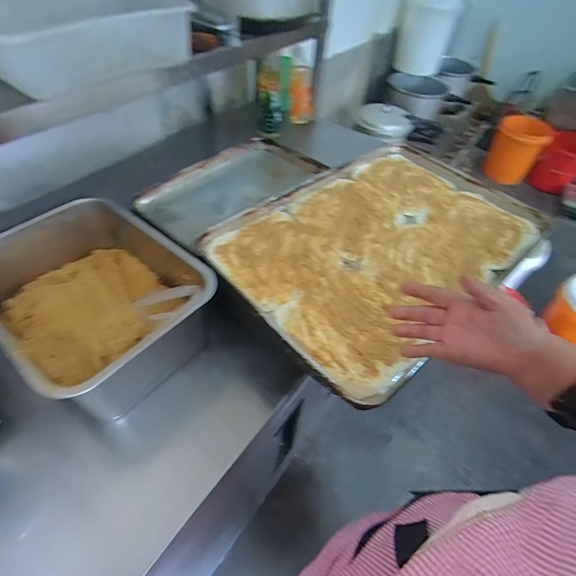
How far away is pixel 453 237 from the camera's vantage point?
0.690 m

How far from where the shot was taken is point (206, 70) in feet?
3.579

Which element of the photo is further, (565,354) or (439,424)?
(439,424)

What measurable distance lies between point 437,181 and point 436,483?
1057 millimetres

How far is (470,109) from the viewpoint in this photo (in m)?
2.270

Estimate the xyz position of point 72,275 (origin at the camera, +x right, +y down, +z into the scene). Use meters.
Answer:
(-0.394, -0.022, 0.652)

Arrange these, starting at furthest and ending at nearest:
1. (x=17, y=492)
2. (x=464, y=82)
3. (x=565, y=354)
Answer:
(x=464, y=82) → (x=17, y=492) → (x=565, y=354)

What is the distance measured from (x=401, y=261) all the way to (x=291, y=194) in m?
0.256

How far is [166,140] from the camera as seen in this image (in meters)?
1.041

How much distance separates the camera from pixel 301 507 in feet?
3.746

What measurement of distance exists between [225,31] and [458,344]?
0.786 m

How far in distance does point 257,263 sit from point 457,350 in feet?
1.083

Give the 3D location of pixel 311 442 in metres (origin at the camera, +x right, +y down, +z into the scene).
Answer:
(0.084, 0.547, 1.265)

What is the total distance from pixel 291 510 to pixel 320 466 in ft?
0.552

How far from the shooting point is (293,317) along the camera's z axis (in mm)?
530

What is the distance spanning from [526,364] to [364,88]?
1.757 meters

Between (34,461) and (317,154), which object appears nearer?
(34,461)

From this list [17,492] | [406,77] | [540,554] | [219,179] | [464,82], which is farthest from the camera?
[464,82]

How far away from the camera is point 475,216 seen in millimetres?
745

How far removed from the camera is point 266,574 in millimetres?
1054

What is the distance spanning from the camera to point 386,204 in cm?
74.2

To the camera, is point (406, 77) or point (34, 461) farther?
point (406, 77)

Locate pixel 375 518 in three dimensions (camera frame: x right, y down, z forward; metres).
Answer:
(0.136, 0.357, 0.554)
